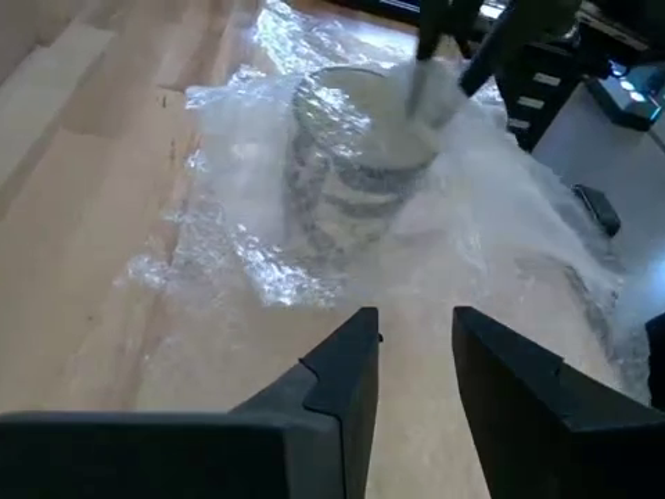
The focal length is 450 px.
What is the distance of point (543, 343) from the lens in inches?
11.86

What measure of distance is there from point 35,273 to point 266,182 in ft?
0.519

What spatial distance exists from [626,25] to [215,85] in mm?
331

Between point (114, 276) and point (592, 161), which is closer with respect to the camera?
point (114, 276)

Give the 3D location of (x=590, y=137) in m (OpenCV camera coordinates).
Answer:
(1.403, -0.606, 2.334)

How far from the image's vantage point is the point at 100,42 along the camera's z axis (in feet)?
1.390

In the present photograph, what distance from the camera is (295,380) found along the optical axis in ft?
0.233

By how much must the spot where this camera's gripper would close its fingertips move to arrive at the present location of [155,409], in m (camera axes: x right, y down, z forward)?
(-0.103, 0.057, 0.112)

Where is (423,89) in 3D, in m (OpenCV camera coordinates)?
(0.048, -0.084, 0.233)

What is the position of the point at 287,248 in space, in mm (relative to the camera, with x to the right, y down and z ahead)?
(-30, 0, 306)

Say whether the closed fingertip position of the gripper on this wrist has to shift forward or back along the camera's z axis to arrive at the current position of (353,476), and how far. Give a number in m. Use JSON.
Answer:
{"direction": "back", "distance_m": 0.032}

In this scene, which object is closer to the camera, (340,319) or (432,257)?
(340,319)

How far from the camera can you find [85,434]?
0.126ft

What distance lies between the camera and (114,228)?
287 mm

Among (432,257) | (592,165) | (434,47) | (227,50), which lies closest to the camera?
(434,47)

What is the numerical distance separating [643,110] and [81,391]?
10.388ft

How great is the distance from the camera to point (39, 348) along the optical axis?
0.228 meters

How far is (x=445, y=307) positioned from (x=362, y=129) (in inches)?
5.35

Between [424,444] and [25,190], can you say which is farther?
[25,190]

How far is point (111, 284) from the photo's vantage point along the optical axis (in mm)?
261

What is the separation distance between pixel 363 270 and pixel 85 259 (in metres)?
0.168

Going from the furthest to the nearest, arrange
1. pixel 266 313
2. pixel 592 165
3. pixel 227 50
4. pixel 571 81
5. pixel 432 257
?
1. pixel 592 165
2. pixel 571 81
3. pixel 227 50
4. pixel 432 257
5. pixel 266 313

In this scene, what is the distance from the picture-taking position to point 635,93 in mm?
2621

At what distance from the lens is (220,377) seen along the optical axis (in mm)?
238

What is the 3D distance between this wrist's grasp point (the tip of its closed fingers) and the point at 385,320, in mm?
179

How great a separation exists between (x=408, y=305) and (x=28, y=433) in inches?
10.65

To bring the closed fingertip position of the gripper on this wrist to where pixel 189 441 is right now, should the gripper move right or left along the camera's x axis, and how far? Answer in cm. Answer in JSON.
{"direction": "left", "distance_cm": 3.0}
